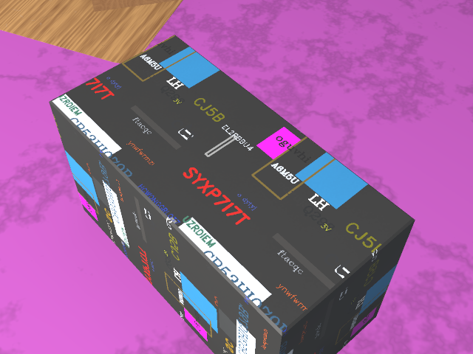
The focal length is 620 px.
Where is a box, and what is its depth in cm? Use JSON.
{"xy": [228, 206], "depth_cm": 20.1}
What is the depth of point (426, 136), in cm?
31.8
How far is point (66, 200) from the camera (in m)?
0.291
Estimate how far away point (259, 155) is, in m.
0.215
